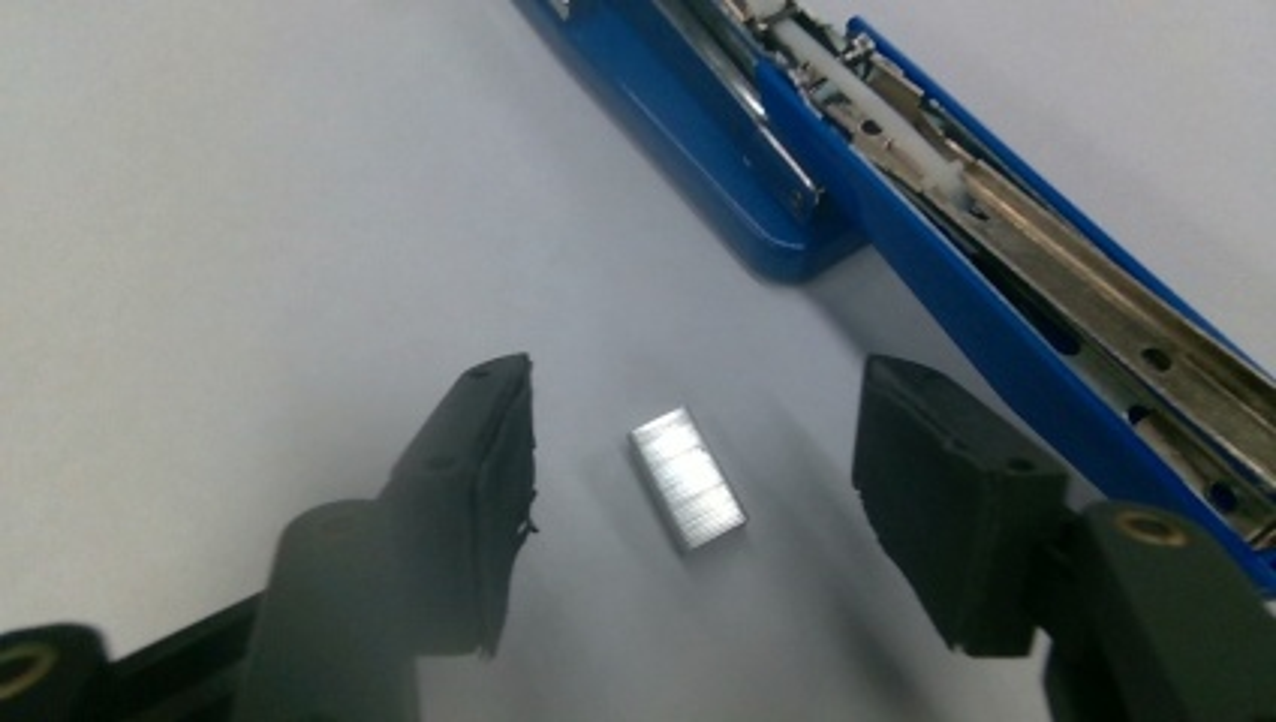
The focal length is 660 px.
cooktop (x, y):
can't see any cooktop
